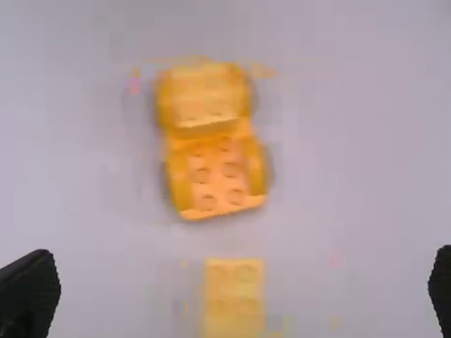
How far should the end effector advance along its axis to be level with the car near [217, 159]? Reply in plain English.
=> Still 12.3 cm.
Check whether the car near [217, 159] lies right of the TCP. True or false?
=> false
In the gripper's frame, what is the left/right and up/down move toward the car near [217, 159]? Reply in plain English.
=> Move 1.6 cm left and 4.1 cm down.
